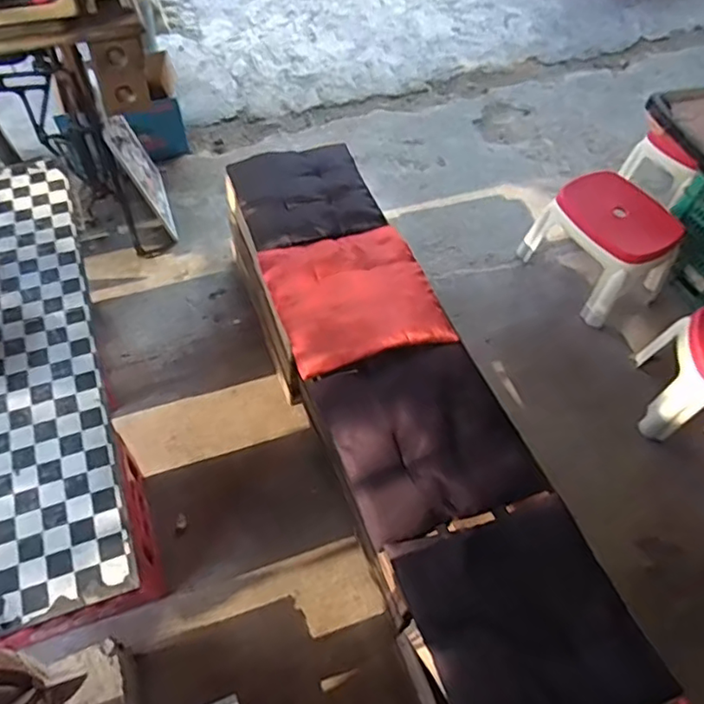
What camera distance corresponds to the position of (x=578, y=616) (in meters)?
1.088

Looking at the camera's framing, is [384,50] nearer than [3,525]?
No

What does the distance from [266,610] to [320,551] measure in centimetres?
18.1

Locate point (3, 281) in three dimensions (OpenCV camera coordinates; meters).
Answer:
(-0.686, -0.138, 1.155)

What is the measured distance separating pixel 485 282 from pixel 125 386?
1158 millimetres

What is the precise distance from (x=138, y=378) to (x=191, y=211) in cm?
65.8

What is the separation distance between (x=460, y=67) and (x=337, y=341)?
6.218 feet

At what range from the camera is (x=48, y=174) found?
1.343 m

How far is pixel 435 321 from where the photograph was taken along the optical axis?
4.497 feet

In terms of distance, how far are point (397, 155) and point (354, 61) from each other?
613 mm

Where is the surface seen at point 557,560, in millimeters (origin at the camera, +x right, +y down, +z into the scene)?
(373, 379, 1132)

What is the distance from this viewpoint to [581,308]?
194.7 centimetres

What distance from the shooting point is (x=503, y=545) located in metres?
1.120

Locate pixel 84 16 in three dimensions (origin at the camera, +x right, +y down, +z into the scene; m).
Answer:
(-0.606, -0.762, 1.308)

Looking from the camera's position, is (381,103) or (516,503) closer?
(516,503)

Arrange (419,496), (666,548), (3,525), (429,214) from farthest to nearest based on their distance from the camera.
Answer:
(429,214) → (666,548) → (419,496) → (3,525)

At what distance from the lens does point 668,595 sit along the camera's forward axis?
5.202ft

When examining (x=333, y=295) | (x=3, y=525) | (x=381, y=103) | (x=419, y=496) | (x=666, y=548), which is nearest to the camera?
(x=3, y=525)

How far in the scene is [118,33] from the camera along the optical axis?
1346mm

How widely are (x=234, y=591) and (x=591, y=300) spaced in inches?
52.57

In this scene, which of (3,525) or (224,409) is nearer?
(3,525)

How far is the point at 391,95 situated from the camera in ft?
8.196

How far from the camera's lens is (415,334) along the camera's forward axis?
1.331 meters
